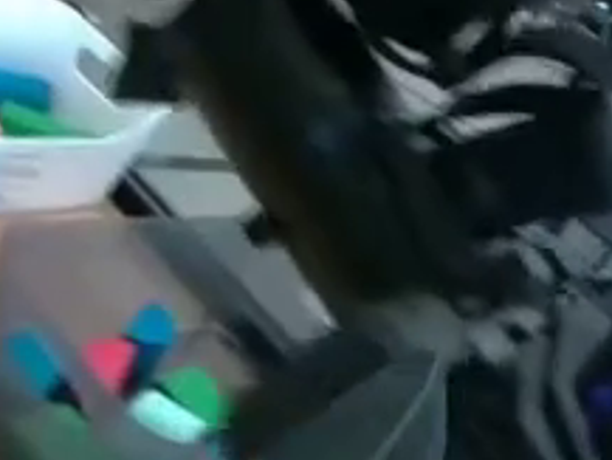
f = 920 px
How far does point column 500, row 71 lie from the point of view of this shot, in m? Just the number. 0.264
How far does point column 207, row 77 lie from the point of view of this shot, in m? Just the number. 0.283
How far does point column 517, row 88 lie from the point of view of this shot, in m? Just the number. 0.259
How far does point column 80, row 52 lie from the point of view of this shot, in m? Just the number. 0.665
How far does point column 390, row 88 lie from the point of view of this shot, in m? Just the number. 0.278
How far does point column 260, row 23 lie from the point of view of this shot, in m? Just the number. 0.276
